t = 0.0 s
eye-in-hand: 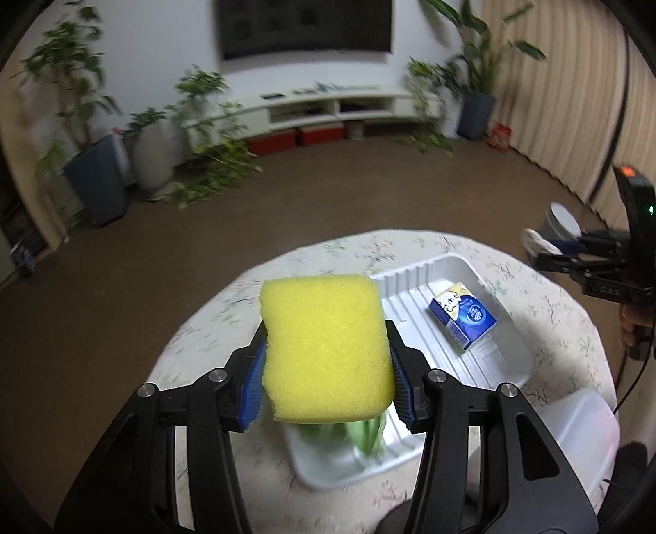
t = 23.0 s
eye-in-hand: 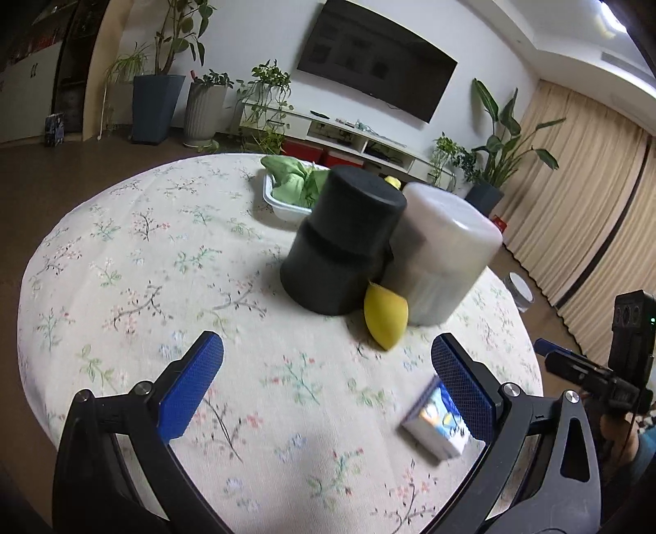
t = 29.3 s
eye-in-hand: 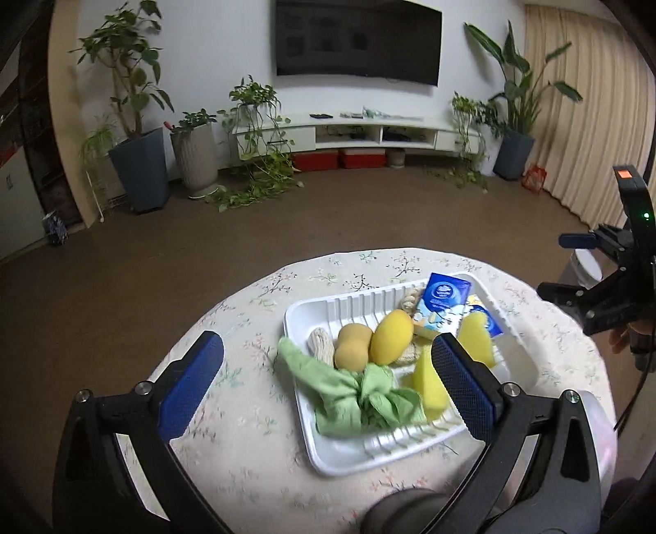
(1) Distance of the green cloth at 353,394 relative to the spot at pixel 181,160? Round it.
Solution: 165 cm.
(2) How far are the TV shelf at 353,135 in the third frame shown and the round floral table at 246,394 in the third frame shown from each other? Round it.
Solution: 194 cm.
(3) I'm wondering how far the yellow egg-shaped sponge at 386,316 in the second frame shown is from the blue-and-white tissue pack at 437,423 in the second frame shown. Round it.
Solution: 10 cm.
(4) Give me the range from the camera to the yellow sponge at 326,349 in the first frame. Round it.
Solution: 10 cm.
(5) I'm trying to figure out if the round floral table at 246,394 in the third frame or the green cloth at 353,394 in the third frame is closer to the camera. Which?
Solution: The green cloth.
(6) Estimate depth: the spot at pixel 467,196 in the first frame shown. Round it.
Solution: 133 cm.
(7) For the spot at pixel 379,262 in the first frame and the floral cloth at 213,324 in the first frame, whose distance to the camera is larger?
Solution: The spot at pixel 379,262 in the first frame.
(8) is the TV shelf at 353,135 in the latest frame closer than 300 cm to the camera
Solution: Yes.
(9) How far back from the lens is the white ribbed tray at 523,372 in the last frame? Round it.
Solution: 22 cm.
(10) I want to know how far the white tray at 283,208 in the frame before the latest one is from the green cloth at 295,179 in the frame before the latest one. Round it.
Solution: 6 cm.
